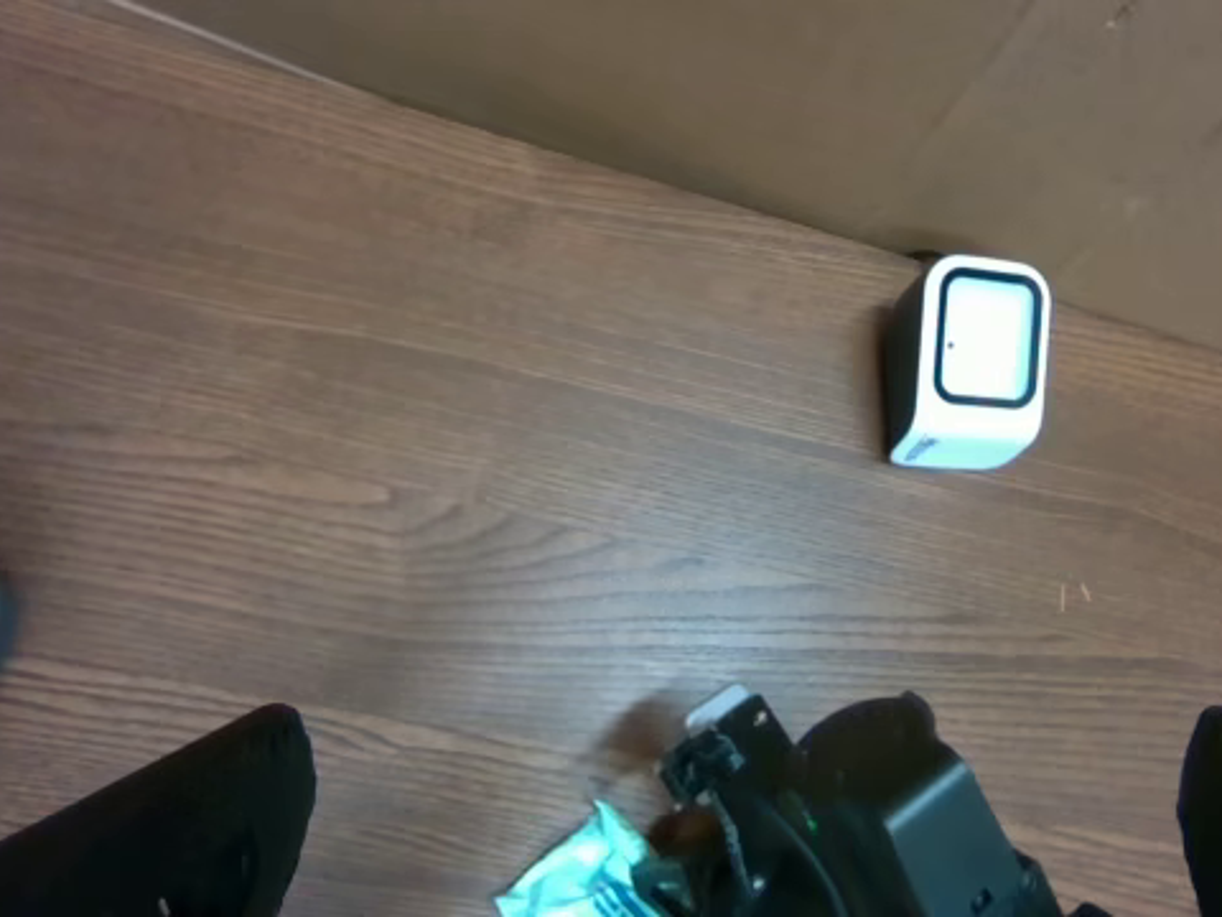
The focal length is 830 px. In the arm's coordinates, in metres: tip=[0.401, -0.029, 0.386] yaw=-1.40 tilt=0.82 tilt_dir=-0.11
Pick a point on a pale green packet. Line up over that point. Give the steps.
Pale green packet: at (609, 852)
Spot straight below the gripper: (532, 737)
Gap right in the picture ≈ 0.046 m
Gap up in the picture ≈ -0.059 m
Picture right, in the arm's axes = (cos(yaw), sin(yaw)) = (cos(-1.40), sin(-1.40)) = (0.170, -0.985)
Picture up, in the arm's axes = (-sin(yaw), cos(yaw)) = (0.985, 0.170)
Move = gap right × picture right + gap up × picture up = 0.046 × (0.170, -0.985) + (-0.059) × (0.985, 0.170) = (-0.050, -0.055) m
Goal = tip + move = (0.401, -0.029) + (-0.050, -0.055) = (0.351, -0.084) m
Distance to move = √((-0.050)² + (-0.055)²) = 0.074 m
Lined up before the move (within 0.02 m)? 0.074 ≥ 0.02, so no
